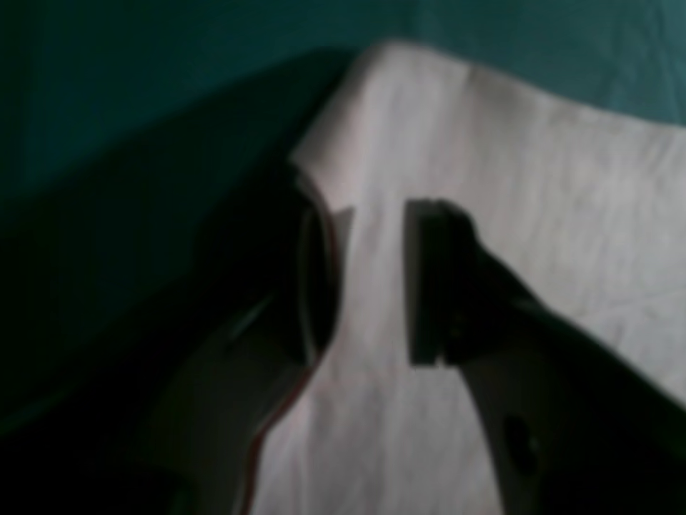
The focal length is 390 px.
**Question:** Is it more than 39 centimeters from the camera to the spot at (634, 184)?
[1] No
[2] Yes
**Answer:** [1] No

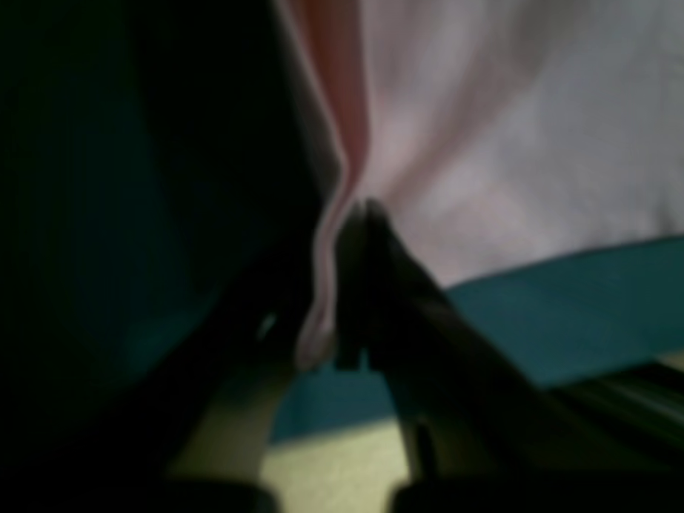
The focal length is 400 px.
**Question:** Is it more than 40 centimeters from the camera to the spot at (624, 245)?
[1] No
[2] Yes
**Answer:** [1] No

